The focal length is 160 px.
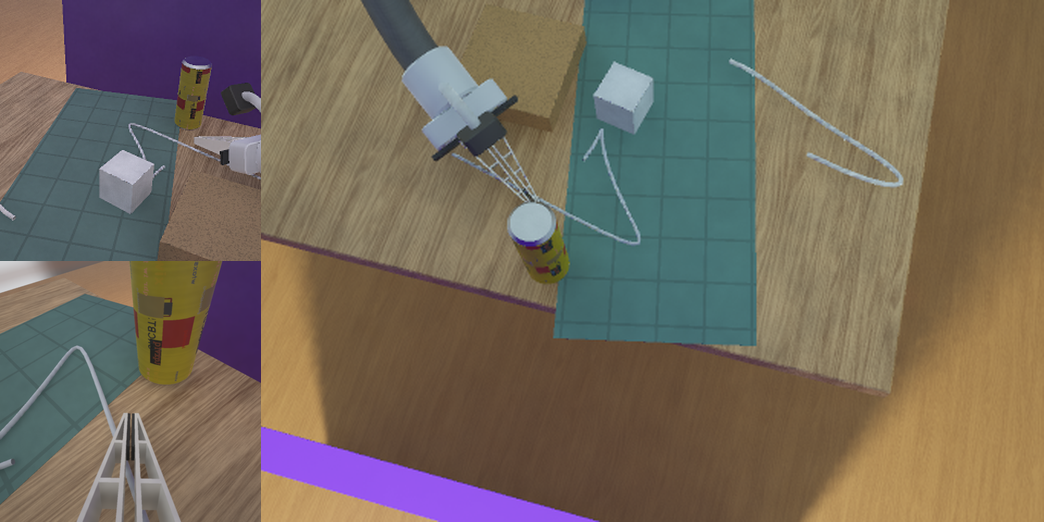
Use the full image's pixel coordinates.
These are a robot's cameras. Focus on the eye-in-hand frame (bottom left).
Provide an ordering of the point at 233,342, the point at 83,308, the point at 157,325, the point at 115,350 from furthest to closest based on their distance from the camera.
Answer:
the point at 233,342, the point at 83,308, the point at 115,350, the point at 157,325

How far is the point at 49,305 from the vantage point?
11.94 inches

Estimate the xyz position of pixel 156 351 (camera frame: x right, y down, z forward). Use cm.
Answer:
(2.0, -3.0, 11.6)

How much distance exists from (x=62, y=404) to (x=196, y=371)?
133 millimetres

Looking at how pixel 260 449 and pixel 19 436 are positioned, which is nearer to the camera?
pixel 260 449

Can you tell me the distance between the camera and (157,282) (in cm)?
8.1

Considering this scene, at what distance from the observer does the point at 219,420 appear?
12.0 cm

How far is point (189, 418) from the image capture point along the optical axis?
12.4 cm

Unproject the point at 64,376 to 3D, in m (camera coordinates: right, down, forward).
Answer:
(-0.072, -0.016, 0.170)

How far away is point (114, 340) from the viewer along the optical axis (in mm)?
203

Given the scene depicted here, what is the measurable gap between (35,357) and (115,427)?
0.494ft

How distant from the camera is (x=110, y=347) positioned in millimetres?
194

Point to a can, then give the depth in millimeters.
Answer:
(170,315), 92 millimeters

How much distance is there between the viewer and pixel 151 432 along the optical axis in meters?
0.120

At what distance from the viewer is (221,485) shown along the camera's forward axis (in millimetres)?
94

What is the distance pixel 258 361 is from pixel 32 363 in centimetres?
42.9

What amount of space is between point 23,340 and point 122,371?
16.9cm

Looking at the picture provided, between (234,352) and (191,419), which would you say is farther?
(234,352)
